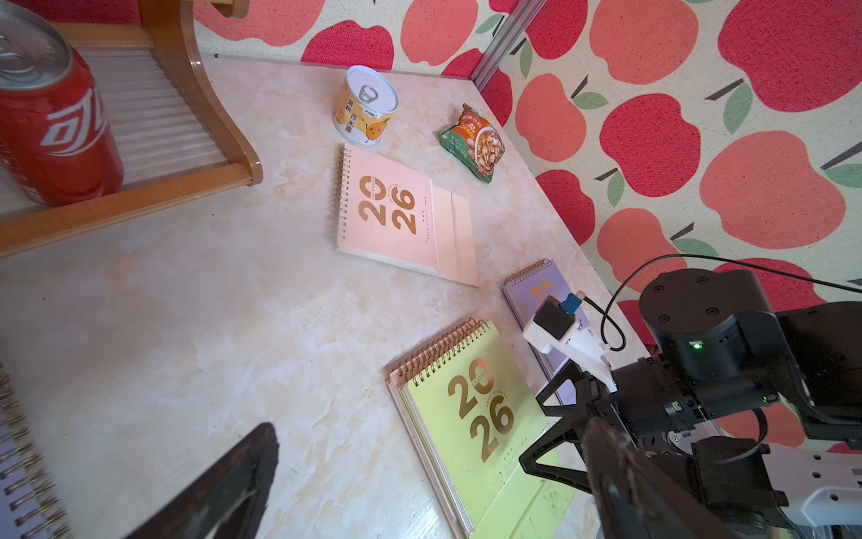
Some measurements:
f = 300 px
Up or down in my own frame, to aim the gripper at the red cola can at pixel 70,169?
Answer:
Up
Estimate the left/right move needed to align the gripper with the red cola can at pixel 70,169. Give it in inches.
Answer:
Left: 9.3 inches
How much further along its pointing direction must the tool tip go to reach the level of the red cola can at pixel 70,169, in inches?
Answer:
~5.6 inches
